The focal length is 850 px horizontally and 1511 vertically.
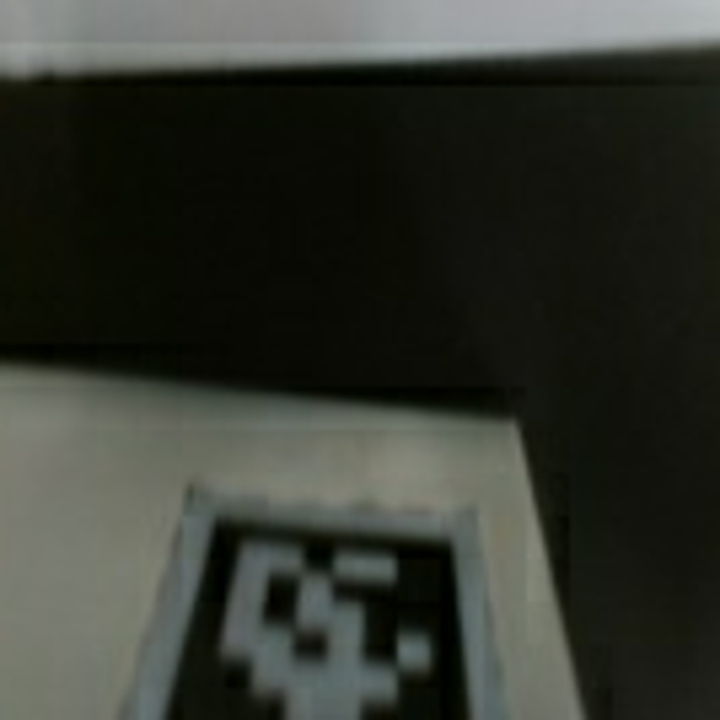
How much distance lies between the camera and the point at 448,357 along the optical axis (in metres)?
0.09

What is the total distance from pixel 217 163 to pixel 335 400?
0.059ft

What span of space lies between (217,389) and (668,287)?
0.05 m

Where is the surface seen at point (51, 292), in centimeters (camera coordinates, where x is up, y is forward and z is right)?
(0.4, 8.9, -3.1)

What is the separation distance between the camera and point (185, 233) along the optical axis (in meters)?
0.09

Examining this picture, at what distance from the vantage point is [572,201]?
85mm

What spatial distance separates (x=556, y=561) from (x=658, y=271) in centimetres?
2.1

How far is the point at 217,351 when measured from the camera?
89 mm

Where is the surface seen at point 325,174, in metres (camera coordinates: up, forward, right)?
(0.010, 0.086, -0.003)

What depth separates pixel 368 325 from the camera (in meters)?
0.09

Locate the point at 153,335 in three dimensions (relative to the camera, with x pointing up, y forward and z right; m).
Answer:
(0.001, 0.089, -0.021)

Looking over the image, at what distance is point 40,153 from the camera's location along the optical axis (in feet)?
0.28

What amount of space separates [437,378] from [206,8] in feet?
0.10

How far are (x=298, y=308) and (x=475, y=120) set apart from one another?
2.1 centimetres

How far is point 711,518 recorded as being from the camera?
0.09m

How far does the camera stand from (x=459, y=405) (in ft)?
0.29

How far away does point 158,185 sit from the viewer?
0.284ft
